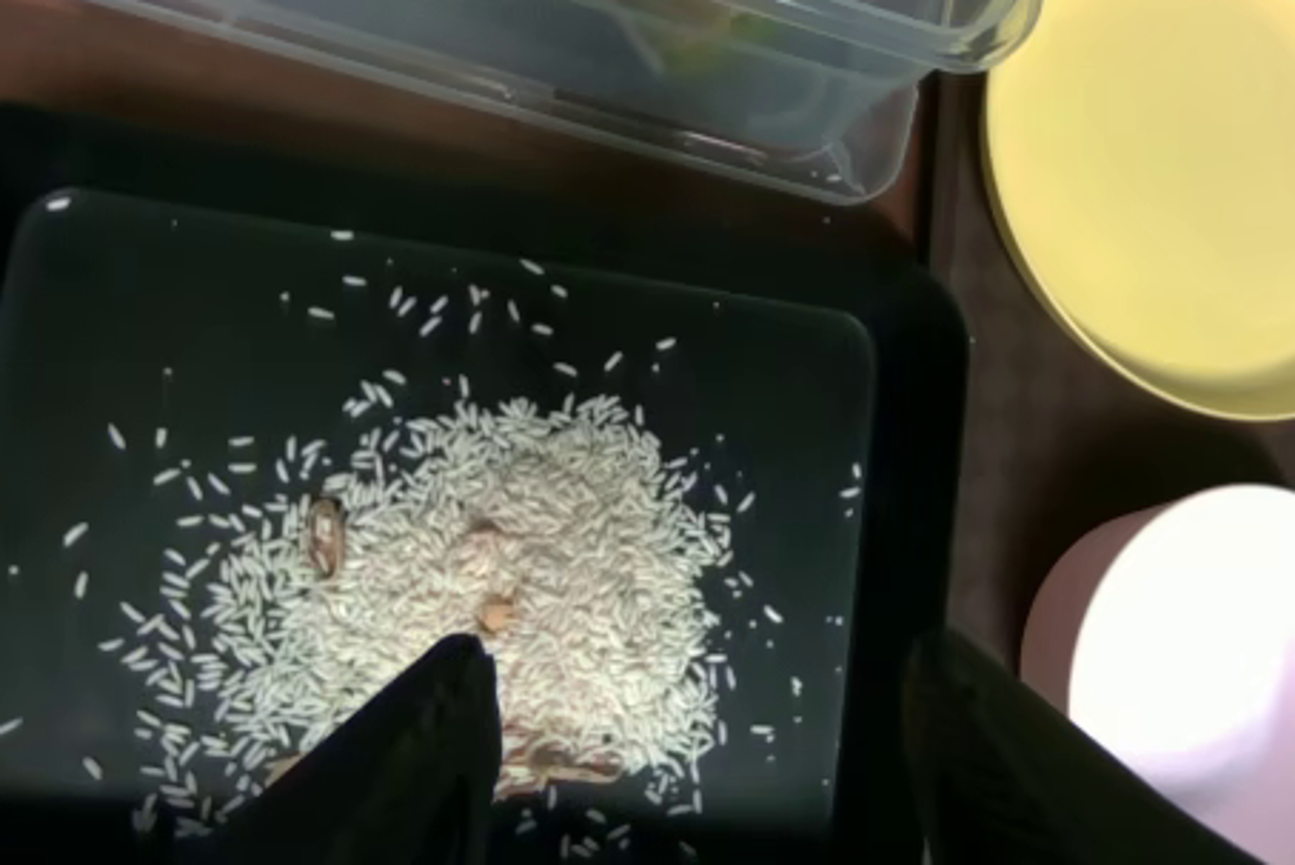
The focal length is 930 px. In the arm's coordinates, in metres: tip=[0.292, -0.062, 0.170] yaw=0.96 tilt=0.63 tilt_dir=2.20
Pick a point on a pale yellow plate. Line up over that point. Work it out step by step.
Pale yellow plate: at (1227, 189)
Spot straight below the gripper: (545, 550)
Offset right in the image ~ 0.236 m
Offset up in the image ~ 0.122 m
Image right, in the arm's axes = (cos(yaw), sin(yaw)) = (cos(0.96), sin(0.96)) = (0.574, 0.819)
Image up, in the arm's axes = (-sin(yaw), cos(yaw)) = (-0.819, 0.574)
Move = offset right * image right + offset up * image up = 0.236 * (0.574, 0.819) + 0.122 * (-0.819, 0.574) = (0.036, 0.263) m
Goal = tip + move = (0.292, -0.062) + (0.036, 0.263) = (0.328, 0.201) m
Distance to move = sqrt(0.036**2 + 0.263**2) = 0.265 m
Already lined up (within 0.02 m)? 0.265 >= 0.02, so no
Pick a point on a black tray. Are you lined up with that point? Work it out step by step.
Black tray: at (29, 309)
Spot straight below the gripper: (545, 550)
Offset right in the image ~ -0.138 m
Offset up in the image ~ 0.063 m
Image right, in the arm's axes = (cos(yaw), sin(yaw)) = (cos(0.96), sin(0.96)) = (0.574, 0.819)
Image up, in the arm's axes = (-sin(yaw), cos(yaw)) = (-0.819, 0.574)
Move = offset right * image right + offset up * image up = -0.138 * (0.574, 0.819) + 0.063 * (-0.819, 0.574) = (-0.131, -0.077) m
Goal = tip + move = (0.292, -0.062) + (-0.131, -0.077) = (0.161, -0.139) m
Distance to move = sqrt((-0.131)**2 + (-0.077)**2) = 0.152 m
Lined up (within 0.02 m)? 0.152 >= 0.02, so no
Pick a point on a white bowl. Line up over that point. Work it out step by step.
White bowl: at (1227, 640)
Spot straight below the gripper: (545, 550)
Offset right in the image ~ 0.221 m
Offset up in the image ~ -0.032 m
Image right, in the arm's axes = (cos(yaw), sin(yaw)) = (cos(0.96), sin(0.96)) = (0.574, 0.819)
Image up, in the arm's axes = (-sin(yaw), cos(yaw)) = (-0.819, 0.574)
Move = offset right * image right + offset up * image up = 0.221 * (0.574, 0.819) + (-0.032) * (-0.819, 0.574) = (0.153, 0.163) m
Goal = tip + move = (0.292, -0.062) + (0.153, 0.163) = (0.445, 0.101) m
Distance to move = sqrt(0.153**2 + 0.163**2) = 0.224 m
Already lined up (within 0.02 m)? 0.224 >= 0.02, so no
